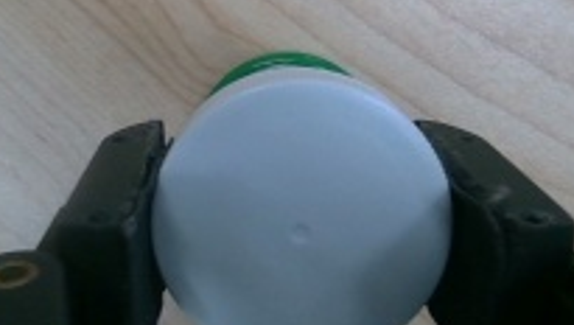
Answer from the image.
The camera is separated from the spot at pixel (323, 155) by 7.9 centimeters.
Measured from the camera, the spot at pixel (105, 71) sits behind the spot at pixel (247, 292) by 4.5 centimeters.
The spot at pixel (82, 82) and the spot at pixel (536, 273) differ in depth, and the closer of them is the spot at pixel (536, 273).
